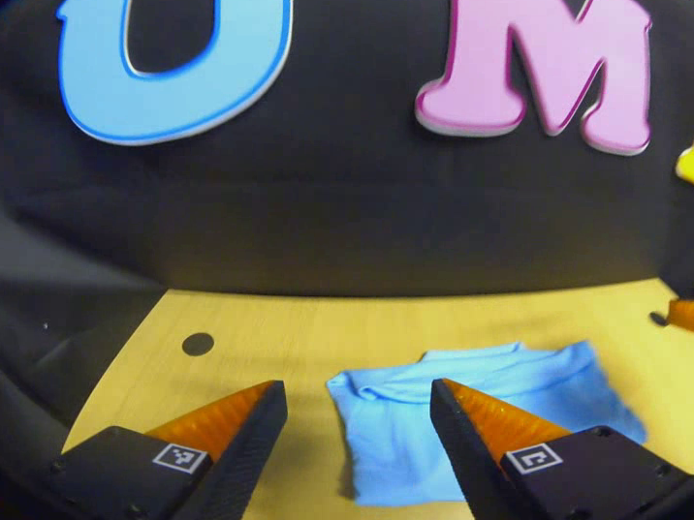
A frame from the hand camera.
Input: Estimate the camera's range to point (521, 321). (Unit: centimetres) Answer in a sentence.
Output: Its depth is about 48.5 cm.
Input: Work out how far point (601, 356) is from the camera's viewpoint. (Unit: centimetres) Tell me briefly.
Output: Approximately 37.7 cm.
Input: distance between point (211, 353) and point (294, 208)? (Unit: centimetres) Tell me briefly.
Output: Close to 31.0 cm.
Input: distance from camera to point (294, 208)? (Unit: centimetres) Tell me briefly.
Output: About 35.6 cm.
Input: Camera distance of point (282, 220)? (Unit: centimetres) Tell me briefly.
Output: Close to 36.9 cm.
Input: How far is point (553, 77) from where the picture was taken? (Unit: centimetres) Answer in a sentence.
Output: Point (553, 77) sits about 22.5 cm away.
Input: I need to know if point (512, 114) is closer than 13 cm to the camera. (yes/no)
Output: no
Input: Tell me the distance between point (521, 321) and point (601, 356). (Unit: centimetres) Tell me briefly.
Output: 17.8 cm
